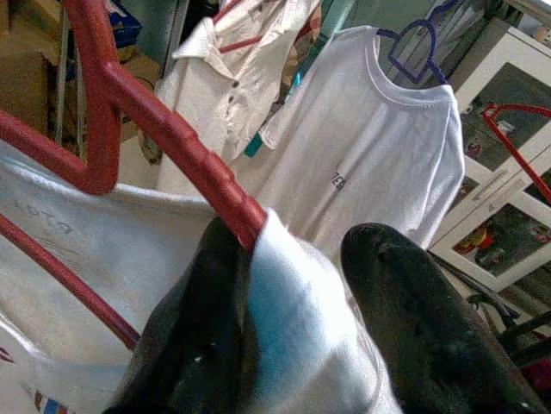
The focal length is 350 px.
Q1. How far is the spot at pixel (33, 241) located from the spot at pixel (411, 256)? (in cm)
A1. 14.9 cm

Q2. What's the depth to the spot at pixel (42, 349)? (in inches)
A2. 8.1 in

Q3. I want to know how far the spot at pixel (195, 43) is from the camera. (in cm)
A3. 42.3 cm

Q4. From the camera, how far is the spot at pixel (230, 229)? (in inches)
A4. 2.8 in

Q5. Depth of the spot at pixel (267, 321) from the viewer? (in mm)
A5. 69 mm

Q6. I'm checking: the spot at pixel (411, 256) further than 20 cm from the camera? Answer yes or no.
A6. no

